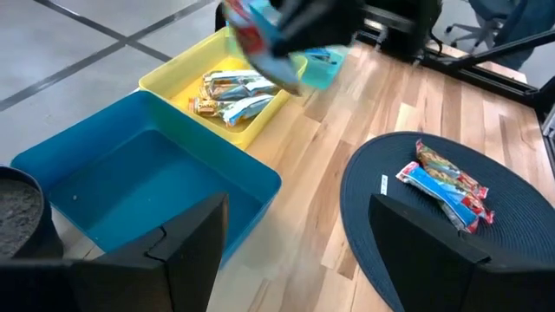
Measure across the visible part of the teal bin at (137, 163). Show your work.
True span ~ 19.5 cm
Edge pixels: (100, 247), (184, 115)
Span in pixels = sqrt((184 - 100)**2 + (247 - 115)**2) = 156 px
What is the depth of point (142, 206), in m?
0.364
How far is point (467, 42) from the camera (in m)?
2.714
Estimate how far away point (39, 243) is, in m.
0.249
